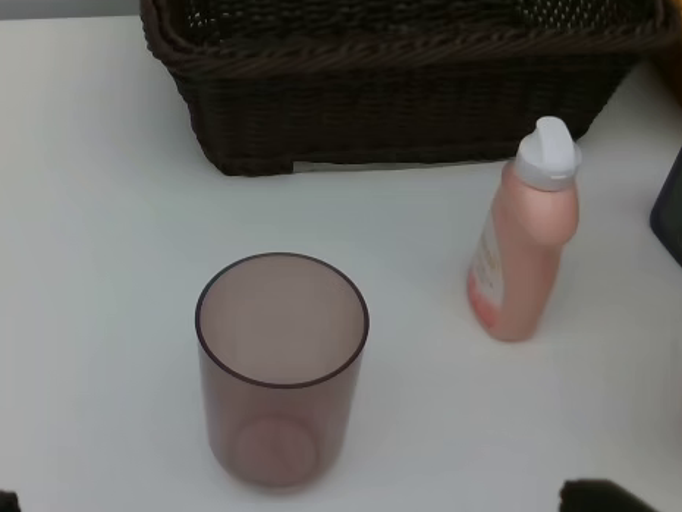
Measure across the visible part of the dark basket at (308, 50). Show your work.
True span: about 26.1 cm
Edges: (157, 57), (638, 57)
Apparent span = 638 - 157 = 481 px
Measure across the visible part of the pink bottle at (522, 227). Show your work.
True span: about 4.1 cm
Edges: (489, 216), (567, 242)
Apparent span = sqrt((567 - 489)^2 + (242 - 216)^2) = 82 px
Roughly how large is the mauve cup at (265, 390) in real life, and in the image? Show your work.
True span: about 10.4 cm
Edges: (246, 480), (296, 255)
Apparent span = sqrt((296 - 246)^2 + (480 - 255)^2) = 230 px
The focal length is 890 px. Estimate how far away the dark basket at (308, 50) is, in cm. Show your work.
Distance = focal length * true span / apparent span = 890 * 26.1 / 481 = 48.3 cm
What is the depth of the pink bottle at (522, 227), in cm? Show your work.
Distance = focal length * true span / apparent span = 890 * 4.1 / 82 = 44.5 cm
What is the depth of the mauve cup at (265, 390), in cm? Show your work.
Distance = focal length * true span / apparent span = 890 * 10.4 / 230 = 40.2 cm
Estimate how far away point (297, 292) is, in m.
0.388
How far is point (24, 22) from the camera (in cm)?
65.3
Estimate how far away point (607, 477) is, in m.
0.422
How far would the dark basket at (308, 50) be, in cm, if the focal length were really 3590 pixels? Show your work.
Distance = focal length * true span / apparent span = 3590 * 26.1 / 481 = 194.8 cm
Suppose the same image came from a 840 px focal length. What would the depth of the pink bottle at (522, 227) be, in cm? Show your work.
Distance = focal length * true span / apparent span = 840 * 4.1 / 82 = 42.0 cm
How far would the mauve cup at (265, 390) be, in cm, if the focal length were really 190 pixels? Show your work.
Distance = focal length * true span / apparent span = 190 * 10.4 / 230 = 8.6 cm
